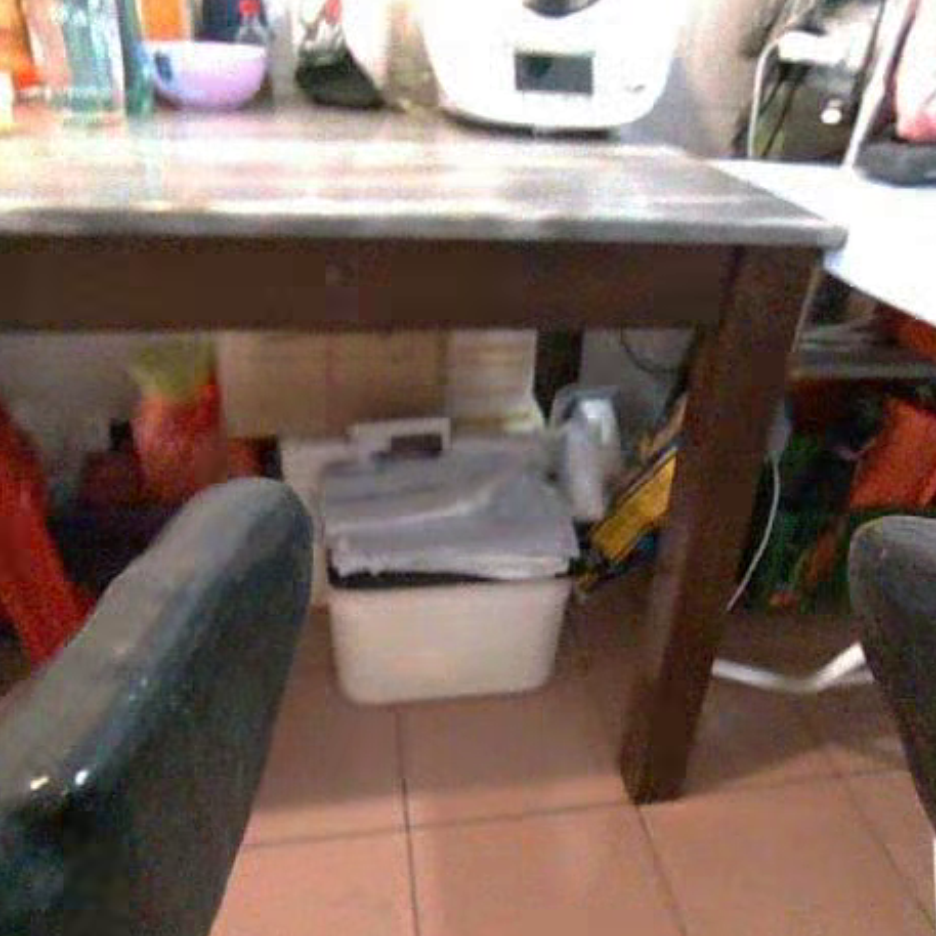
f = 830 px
Compared with the spot now at the image centre, does the purple bowl at 197,74 slip out of the picture earlier or later when the camera turns left?
Later.

What sign is the purple bowl at 197,74's horizontal offset from centre if rightward counts as positive, positive or negative?
Negative.

